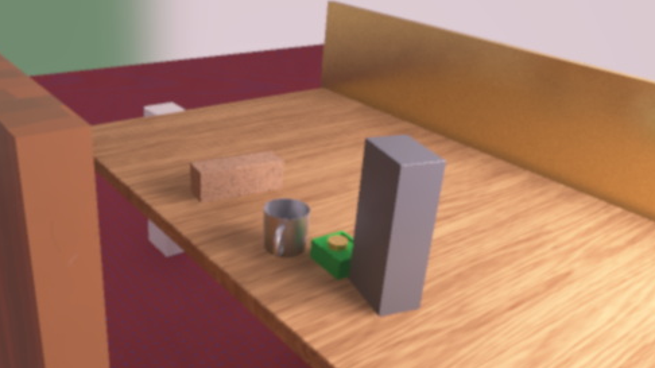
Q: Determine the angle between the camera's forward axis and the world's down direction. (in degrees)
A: 65
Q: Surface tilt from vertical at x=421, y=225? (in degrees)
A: 0
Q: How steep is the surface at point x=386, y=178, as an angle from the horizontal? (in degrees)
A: 90
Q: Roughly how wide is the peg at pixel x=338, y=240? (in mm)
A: 30
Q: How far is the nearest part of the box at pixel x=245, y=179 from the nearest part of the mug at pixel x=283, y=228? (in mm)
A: 151
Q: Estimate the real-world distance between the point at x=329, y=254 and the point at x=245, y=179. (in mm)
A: 274
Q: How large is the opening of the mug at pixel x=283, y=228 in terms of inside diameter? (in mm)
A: 68
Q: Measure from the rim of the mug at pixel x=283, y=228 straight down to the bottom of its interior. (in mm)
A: 60
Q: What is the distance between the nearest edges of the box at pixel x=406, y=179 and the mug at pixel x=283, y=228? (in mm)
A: 88
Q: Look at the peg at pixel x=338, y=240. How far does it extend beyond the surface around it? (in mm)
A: 10
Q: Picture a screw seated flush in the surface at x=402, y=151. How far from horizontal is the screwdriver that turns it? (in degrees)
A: 90
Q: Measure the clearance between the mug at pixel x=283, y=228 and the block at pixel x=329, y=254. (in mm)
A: 12
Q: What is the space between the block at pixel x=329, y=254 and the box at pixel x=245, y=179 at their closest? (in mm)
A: 223
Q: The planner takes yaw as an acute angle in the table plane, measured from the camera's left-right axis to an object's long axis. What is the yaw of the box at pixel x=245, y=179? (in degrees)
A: 32
